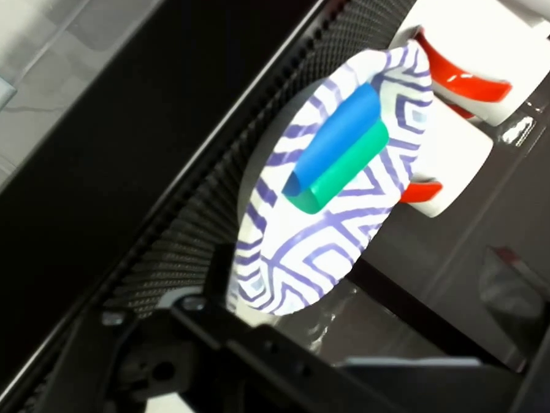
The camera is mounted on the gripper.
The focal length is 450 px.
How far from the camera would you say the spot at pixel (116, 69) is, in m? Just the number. 0.159
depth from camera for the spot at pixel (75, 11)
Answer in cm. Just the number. 54.1
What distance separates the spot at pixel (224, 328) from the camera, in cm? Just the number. 10.2
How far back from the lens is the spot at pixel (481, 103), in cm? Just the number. 34.8
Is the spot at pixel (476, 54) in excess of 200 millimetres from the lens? Yes.
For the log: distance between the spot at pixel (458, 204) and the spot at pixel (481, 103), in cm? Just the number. 15.7
